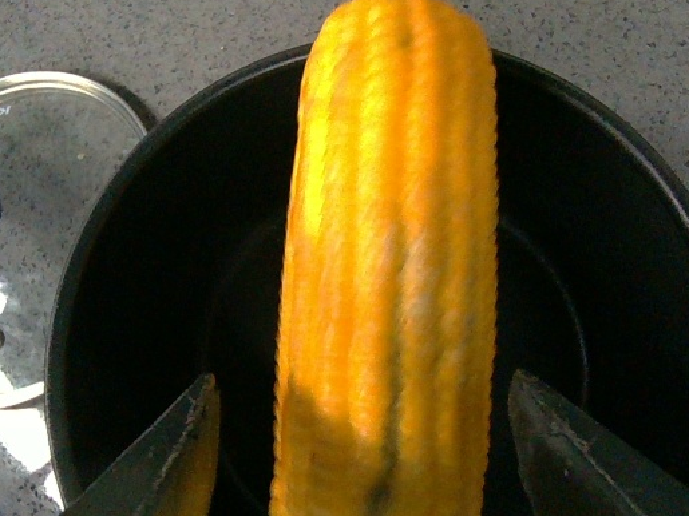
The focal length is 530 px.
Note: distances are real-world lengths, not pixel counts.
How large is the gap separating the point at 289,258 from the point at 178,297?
0.10m

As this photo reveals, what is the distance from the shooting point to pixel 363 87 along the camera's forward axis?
103 millimetres

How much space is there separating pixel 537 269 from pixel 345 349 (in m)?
0.12

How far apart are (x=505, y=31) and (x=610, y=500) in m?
0.21

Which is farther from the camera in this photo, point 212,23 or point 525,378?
point 212,23

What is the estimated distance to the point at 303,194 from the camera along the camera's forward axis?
0.341 feet

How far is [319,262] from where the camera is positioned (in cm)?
9.7

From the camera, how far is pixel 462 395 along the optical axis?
93 mm

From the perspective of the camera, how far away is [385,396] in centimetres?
9.0

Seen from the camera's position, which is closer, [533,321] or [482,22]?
[533,321]

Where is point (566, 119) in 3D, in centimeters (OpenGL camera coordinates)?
(5.7, 3.6, -14.1)

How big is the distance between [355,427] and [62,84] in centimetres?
24.5

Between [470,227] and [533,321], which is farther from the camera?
[533,321]

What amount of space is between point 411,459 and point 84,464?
92 mm

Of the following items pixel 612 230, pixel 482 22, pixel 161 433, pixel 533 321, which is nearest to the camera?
pixel 161 433

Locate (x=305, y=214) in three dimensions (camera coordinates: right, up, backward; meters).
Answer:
(-0.008, 0.008, -0.102)

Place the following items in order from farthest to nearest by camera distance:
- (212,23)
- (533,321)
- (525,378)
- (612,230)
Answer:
(212,23) > (533,321) > (612,230) > (525,378)

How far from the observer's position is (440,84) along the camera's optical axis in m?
0.10

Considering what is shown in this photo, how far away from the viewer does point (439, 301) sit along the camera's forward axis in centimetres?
9.3

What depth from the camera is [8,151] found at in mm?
252

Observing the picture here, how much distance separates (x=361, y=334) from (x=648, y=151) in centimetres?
8.9

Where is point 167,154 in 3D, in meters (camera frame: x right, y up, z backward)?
(-0.052, 0.031, -0.155)

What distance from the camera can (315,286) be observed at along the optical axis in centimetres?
9.7
